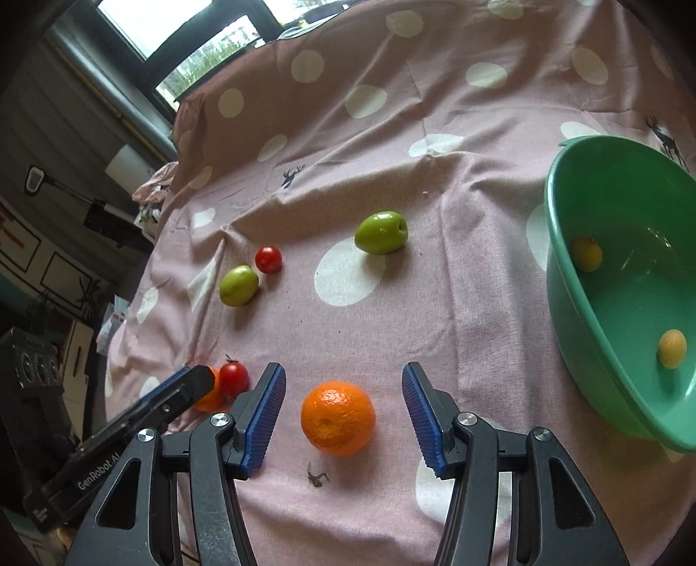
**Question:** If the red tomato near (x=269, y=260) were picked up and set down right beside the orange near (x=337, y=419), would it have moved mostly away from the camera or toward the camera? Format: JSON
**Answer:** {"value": "toward the camera"}

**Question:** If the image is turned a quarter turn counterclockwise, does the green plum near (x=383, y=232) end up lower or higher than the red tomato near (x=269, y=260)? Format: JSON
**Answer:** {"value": "higher"}

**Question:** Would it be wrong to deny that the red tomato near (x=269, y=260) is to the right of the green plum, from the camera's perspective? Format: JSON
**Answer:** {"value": "no"}

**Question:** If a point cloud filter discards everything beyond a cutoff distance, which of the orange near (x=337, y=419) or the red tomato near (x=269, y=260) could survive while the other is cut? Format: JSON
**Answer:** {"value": "the orange"}

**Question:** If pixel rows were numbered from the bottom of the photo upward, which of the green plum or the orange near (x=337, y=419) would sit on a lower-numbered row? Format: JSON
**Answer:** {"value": "the orange"}

